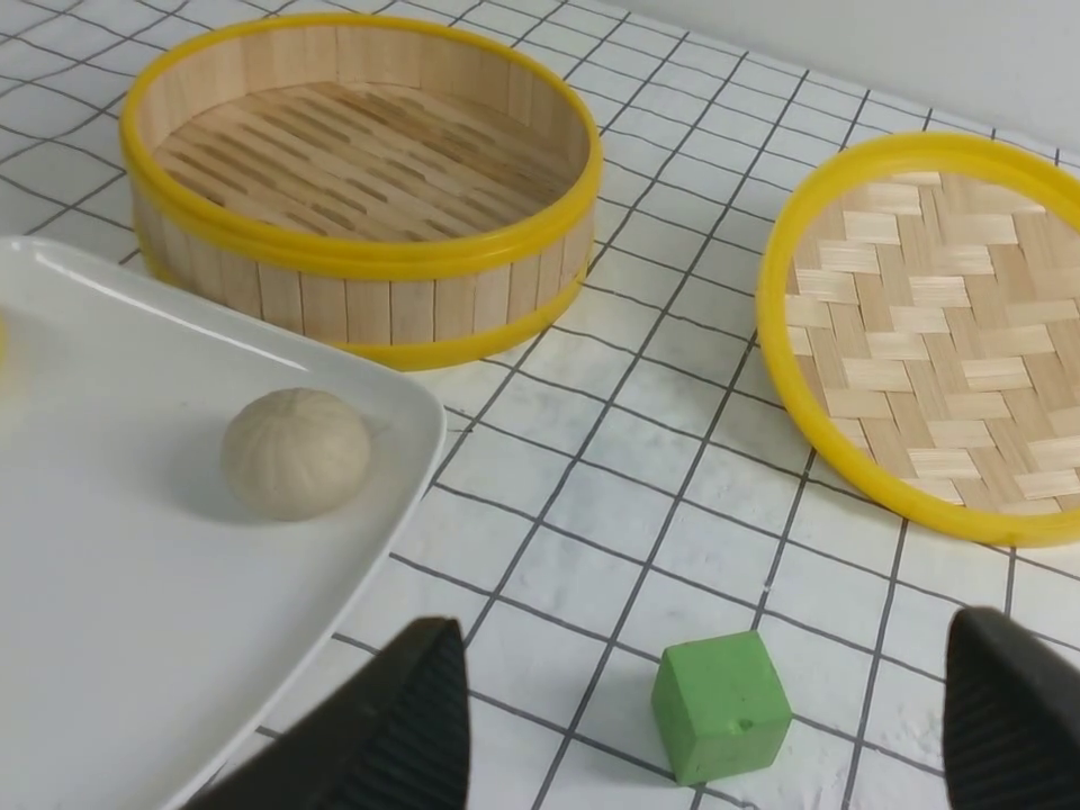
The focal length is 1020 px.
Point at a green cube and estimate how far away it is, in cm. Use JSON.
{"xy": [720, 702], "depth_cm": 33.2}
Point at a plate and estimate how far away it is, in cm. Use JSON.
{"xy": [91, 584], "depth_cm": 36.0}
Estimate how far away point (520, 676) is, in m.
0.366
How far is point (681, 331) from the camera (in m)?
0.528
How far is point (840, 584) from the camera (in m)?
0.422
